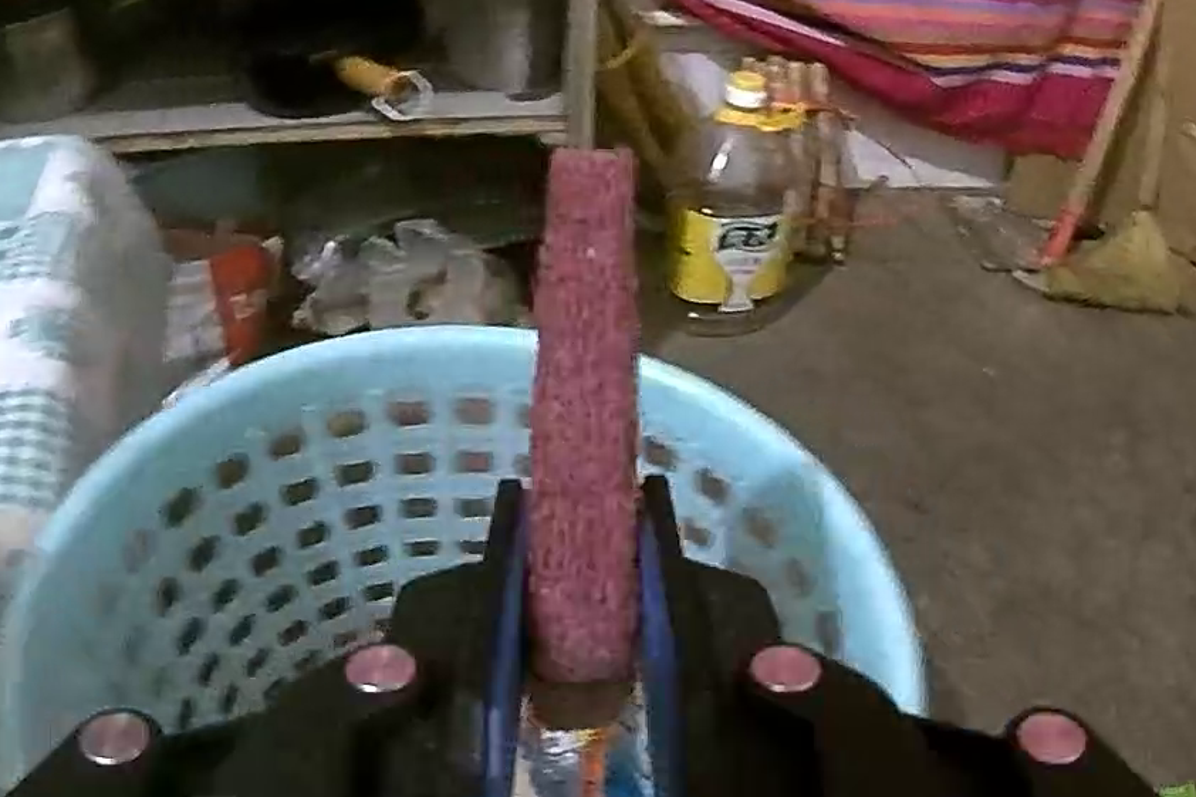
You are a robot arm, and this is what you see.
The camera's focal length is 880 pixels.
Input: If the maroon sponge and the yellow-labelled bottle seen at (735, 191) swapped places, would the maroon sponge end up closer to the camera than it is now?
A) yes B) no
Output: B) no
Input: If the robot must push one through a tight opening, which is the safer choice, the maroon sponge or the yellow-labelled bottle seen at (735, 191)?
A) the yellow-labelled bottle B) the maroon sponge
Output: B) the maroon sponge
